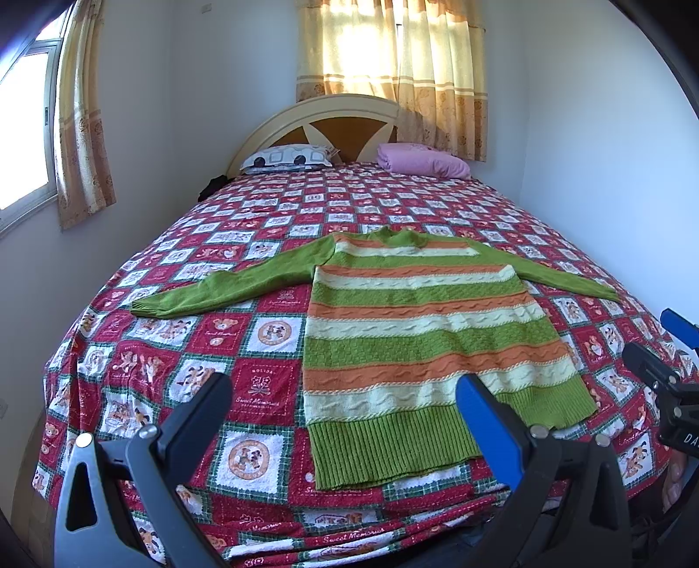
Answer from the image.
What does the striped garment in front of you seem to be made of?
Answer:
It seems to be made of knitted yarn, such as wool or acrylic.
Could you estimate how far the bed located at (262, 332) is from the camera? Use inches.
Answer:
Roughly 15.1 inches.
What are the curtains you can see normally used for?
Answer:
They are normally used to cover windows, blocking light and giving privacy.
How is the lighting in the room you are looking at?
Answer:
Bright daylight from the windows
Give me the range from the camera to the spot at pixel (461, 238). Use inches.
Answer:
It's about 25.1 inches away.
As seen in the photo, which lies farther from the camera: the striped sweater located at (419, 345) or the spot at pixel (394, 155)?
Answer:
I think the spot at pixel (394, 155).
